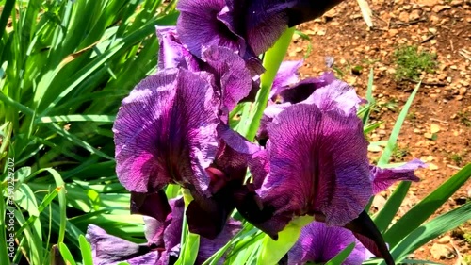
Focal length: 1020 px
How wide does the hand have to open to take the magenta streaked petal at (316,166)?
2.1 in
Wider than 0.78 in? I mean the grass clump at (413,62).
yes
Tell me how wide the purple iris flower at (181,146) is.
2.5 in
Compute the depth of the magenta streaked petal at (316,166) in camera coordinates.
20.5 in
